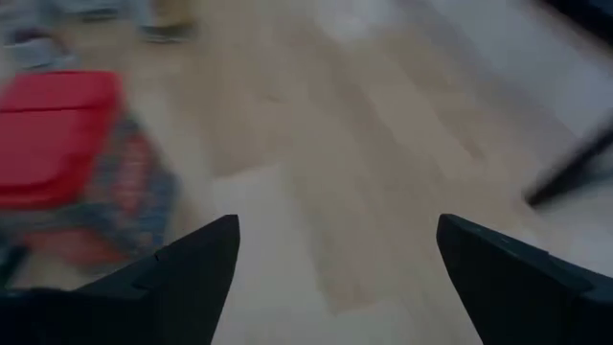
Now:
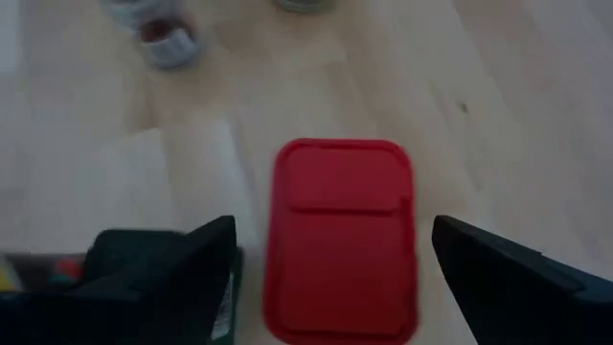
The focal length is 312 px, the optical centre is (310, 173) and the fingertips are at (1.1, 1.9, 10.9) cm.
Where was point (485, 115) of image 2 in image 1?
[285, 105]
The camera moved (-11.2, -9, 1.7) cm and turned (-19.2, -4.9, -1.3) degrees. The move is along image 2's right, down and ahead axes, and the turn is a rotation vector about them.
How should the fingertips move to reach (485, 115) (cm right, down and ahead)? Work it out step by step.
In image 1: (285, 105)
Lens distortion: small
Corrected for the turn = (285, 105) rotated by (19.2, 4.9, 1.3) degrees = (313, -18)
Disparity in x = 313 - 485 = -172 px
Pixels from centre = 313 - 310 = 3 px
Depth = (focal length × move right - pixels from centre × move ahead) / disparity = (312 × (-11.2) - 3 × 1.7) / (-172) = (-3494.4 - 5.1) / (-172) = -3499.5 / (-172) = 20.3 cm
Right of the camera = (x - centre x) × depth / focal length = (485 - 310) × 20.3 / 312 = 11.4 cm
Down from the camera = (y - centre y) × depth / focal length = (115 - 173) × 20.3 / 312 = -3.8 cm
Offset = (right, down, depth) - fingertips = (11.4, -3.8, 20.3) - (1.1, 1.9, 10.9) = (10.3, -5.7, 9.4) cm
Is that point where the fingertips would close? no
